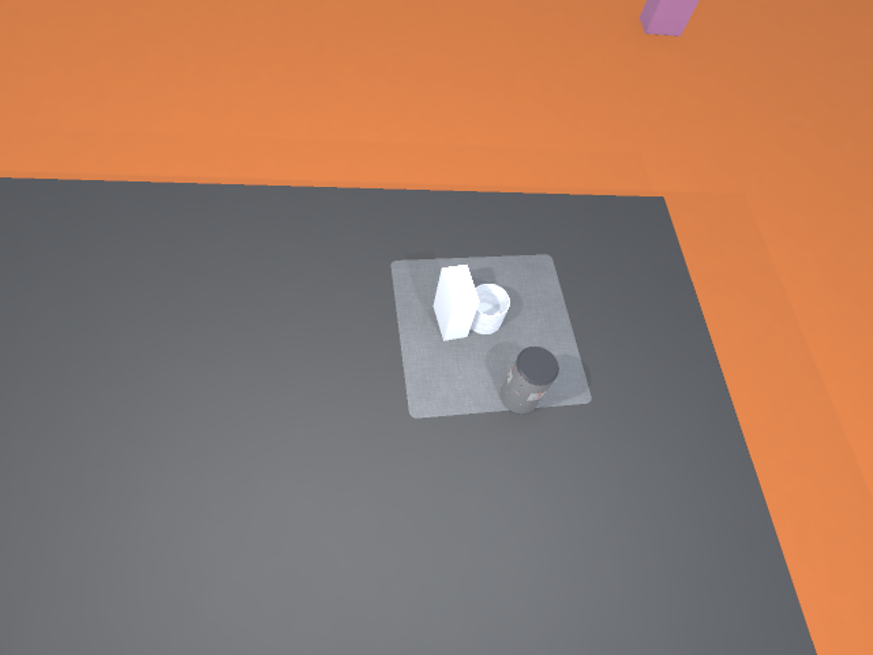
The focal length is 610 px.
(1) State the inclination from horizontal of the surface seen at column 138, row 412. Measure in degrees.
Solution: 0 deg
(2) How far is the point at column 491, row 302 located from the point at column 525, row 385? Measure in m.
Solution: 0.22 meters
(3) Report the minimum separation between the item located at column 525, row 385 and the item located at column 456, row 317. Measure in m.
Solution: 0.10 meters
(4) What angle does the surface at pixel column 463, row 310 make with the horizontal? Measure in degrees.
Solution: 89 deg
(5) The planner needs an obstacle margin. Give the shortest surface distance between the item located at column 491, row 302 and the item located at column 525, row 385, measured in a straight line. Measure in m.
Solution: 0.09 meters
